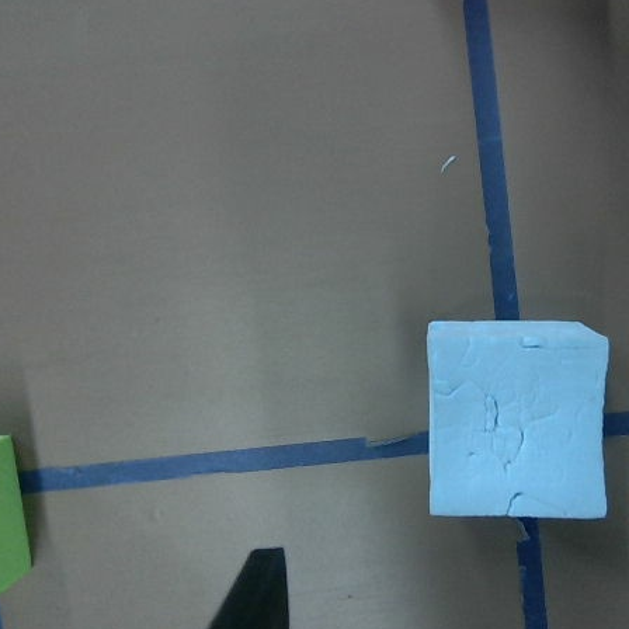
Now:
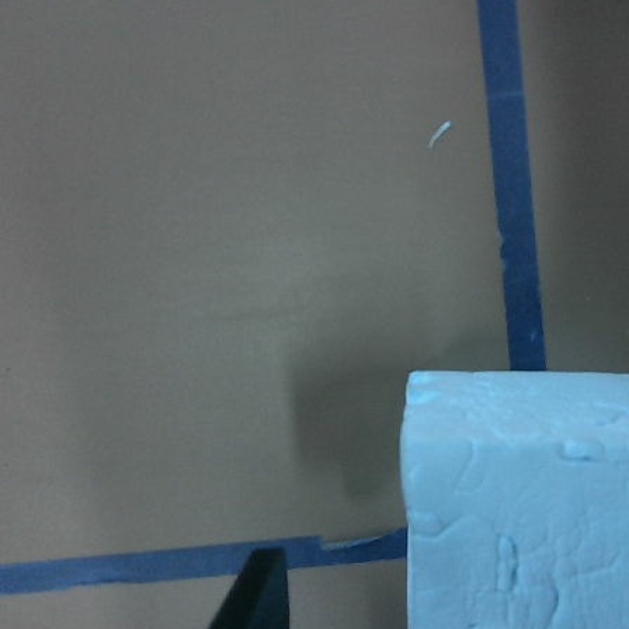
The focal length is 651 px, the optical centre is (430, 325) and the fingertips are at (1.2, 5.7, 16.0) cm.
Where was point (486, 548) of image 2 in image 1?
[479, 402]
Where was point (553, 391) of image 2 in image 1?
[522, 325]
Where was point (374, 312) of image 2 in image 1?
[405, 281]
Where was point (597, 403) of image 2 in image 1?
[549, 329]
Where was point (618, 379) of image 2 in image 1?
[567, 322]
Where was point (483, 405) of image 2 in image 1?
[476, 326]
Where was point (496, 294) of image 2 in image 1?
[485, 268]
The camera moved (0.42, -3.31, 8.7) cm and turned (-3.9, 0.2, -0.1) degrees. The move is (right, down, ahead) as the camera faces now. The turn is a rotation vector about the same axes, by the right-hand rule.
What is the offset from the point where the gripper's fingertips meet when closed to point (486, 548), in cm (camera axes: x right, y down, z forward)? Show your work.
In image 1: (479, 402)
Lens distortion: small
Corrected for the turn = (479, 402) rotated by (3.9, -0.2, 0.1) degrees = (476, 357)
Disparity in y = 357 - 548 = -191 px
Pixels from centre = 357 - 325 = 32 px
Depth = (focal length · move down - pixels from centre · move ahead) / disparity = (651 · (-3.31) - 32 · 8.7) / (-191) = (-2154.81 - 278.4) / (-191) = -2433.21 / (-191) = 12.7 cm
Right of the camera = (x - centre x) · depth / focal length = (486 - 430) · 12.7 / 651 = 1.1 cm
Down from the camera = (y - centre y) · depth / focal length = (548 - 325) · 12.7 / 651 = 4.4 cm
From the fingertips = (right, down, depth) - fingertips = (1.1, 4.4, 12.7) - (1.2, 5.7, 16.0) = (-0.1, -1.3, -3.3) cm
Would closing now pinch that exact spot? maybe
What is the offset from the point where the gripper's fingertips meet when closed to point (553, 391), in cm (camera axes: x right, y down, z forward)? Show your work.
In image 1: (522, 325)
Lens distortion: small
Corrected for the turn = (522, 325) rotated by (3.9, -0.2, 0.1) degrees = (520, 281)
Disparity in y = 281 - 391 = -110 px
Pixels from centre = 281 - 325 = -44 px
Depth = (focal length · move down - pixels from centre · move ahead) / disparity = (651 · (-3.31) - (-44) · 8.7) / (-110) = (-2154.81 - (-382.8)) / (-110) = -1772.01 / (-110) = 16.1 cm
Right of the camera = (x - centre x) · depth / focal length = (553 - 430) · 16.1 / 651 = 3.0 cm
Down from the camera = (y - centre y) · depth / focal length = (391 - 325) · 16.1 / 651 = 1.6 cm
From the fingertips = (right, down, depth) - fingertips = (3.0, 1.6, 16.1) - (1.2, 5.7, 16.0) = (1.8, -4.1, 0.1) cm
Would closing now pinch that exact spot? no
